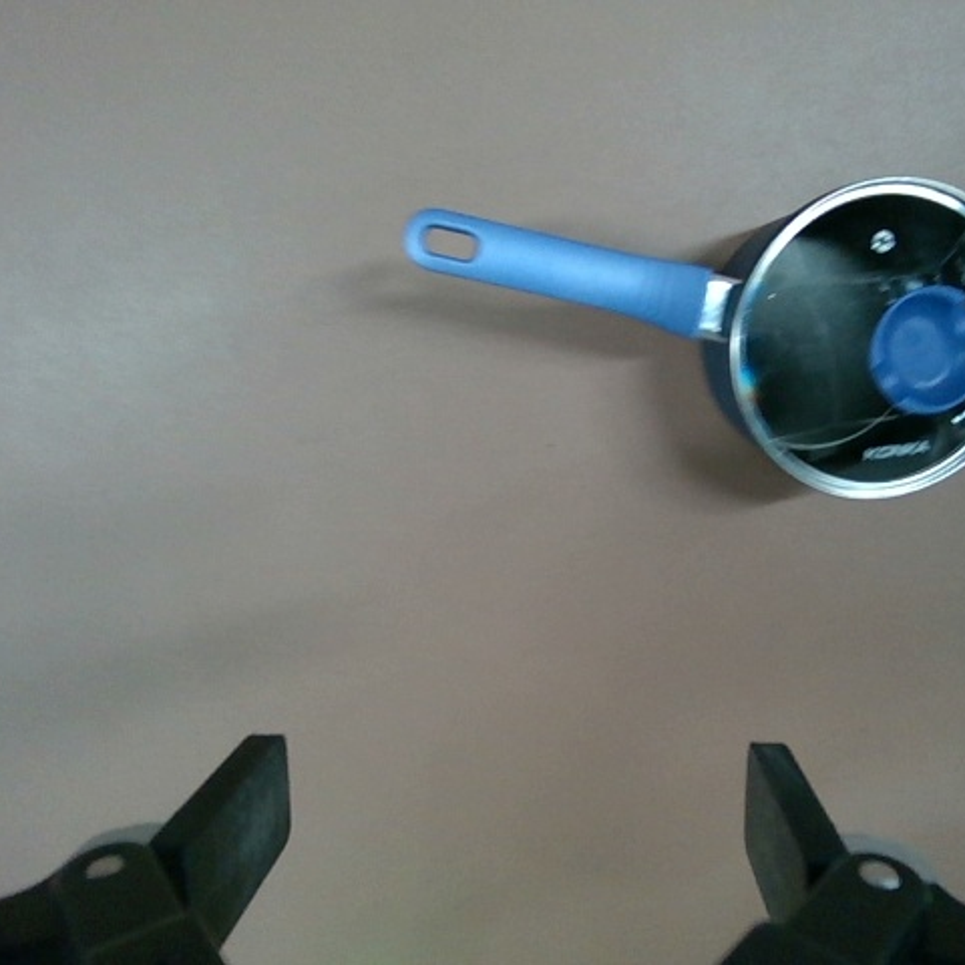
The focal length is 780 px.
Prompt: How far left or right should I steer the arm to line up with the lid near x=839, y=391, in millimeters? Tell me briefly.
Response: Around 160 mm to the right.

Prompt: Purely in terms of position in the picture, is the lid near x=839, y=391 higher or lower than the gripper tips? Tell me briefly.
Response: In the picture, the lid near x=839, y=391 appears higher than the gripper tips.

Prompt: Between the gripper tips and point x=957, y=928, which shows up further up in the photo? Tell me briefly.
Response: The gripper tips are further up in the photo.

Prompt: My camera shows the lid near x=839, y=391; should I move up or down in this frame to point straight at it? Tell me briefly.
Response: Up, as the camera sees it.

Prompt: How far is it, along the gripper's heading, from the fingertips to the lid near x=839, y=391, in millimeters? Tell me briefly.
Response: About 275 mm along the axis.

